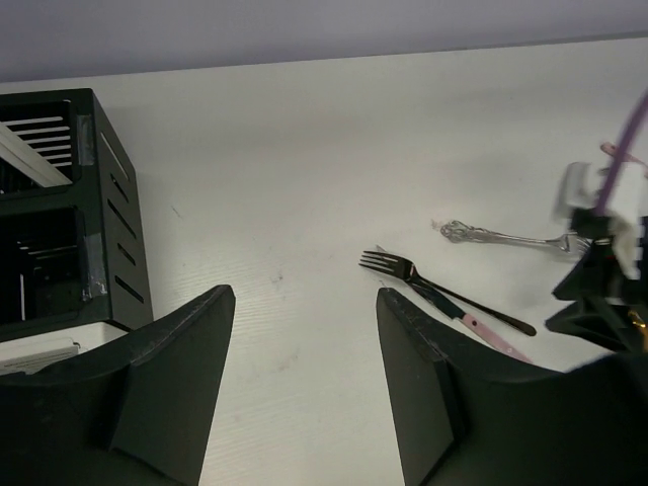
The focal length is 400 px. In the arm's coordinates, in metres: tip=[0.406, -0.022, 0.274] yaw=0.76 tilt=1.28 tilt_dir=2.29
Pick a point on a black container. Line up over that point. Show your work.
Black container: pixel (55, 257)
Where the gripper would land: (272, 367)
Offset right in the picture: about -0.198 m
Offset up in the picture: about 0.083 m
Picture right, in the arm's axes = (cos(yaw), sin(yaw)) = (cos(0.76), sin(0.76)) = (0.725, 0.689)
Picture up, in the arm's axes = (-sin(yaw), cos(yaw)) = (-0.689, 0.725)
Move = offset right * picture right + offset up * picture up = -0.198 * (0.725, 0.689) + 0.083 * (-0.689, 0.725) = (-0.201, -0.076) m
Goal = tip + move = (0.406, -0.022) + (-0.201, -0.076) = (0.205, -0.098) m
Length of the move = sqrt((-0.201)^2 + (-0.076)^2) = 0.215 m
Already lined up (within 0.02 m)? 0.215 >= 0.02, so no
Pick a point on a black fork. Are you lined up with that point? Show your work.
Black fork: pixel (399, 267)
Where the gripper would land: (272, 367)
Offset right in the picture: about 0.130 m
Offset up in the picture: about 0.106 m
Picture right, in the arm's axes = (cos(yaw), sin(yaw)) = (cos(0.76), sin(0.76)) = (0.725, 0.689)
Picture up, in the arm's axes = (-sin(yaw), cos(yaw)) = (-0.689, 0.725)
Move = offset right * picture right + offset up * picture up = 0.130 * (0.725, 0.689) + 0.106 * (-0.689, 0.725) = (0.021, 0.166) m
Goal = tip + move = (0.406, -0.022) + (0.021, 0.166) = (0.427, 0.144) m
Length of the move = sqrt(0.021^2 + 0.166^2) = 0.167 m
Lined up (within 0.02 m)? 0.167 >= 0.02, so no
